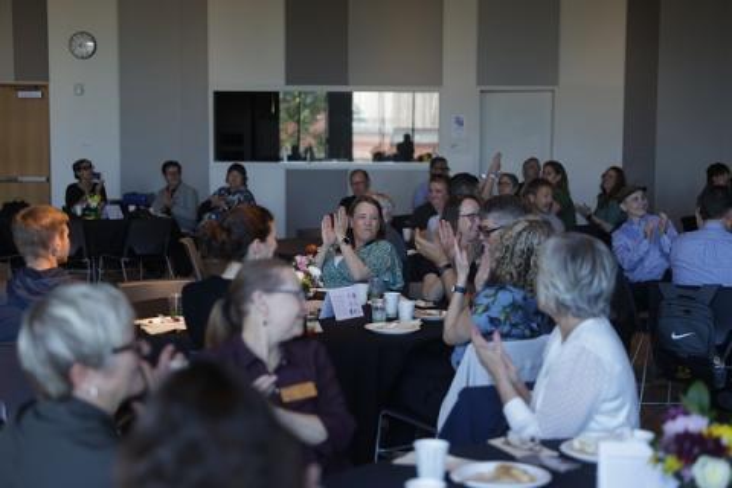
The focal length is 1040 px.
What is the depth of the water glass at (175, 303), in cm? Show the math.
Edges: (174, 292), (175, 316)
Real size ≈ 10.9 cm
Size in the image = √((175 - 174)² + (316 - 292)²) = 24 px
Depth = focal length × real size / size in the image = 1040 × 10.9 / 24 = 472.3 cm
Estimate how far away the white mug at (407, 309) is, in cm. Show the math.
Edges: (405, 297), (405, 321)
Real size ≈ 11.0 cm
Size in the image = 321 - 297 = 24 px
Depth = focal length × real size / size in the image = 1040 × 11.0 / 24 = 476.7 cm
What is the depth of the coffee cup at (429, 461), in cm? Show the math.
Edges: (430, 438), (430, 478)
Real size ≈ 9.3 cm
Size in the image = 478 - 438 = 40 px
Depth = focal length × real size / size in the image = 1040 × 9.3 / 40 = 241.8 cm
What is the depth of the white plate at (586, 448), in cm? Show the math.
Edges: (559, 450), (608, 435)
Real size ≈ 13.3 cm
Size in the image = √((608 - 559)² + (450 - 435)²) = 51 px
Depth = focal length × real size / size in the image = 1040 × 13.3 / 51 = 271.2 cm
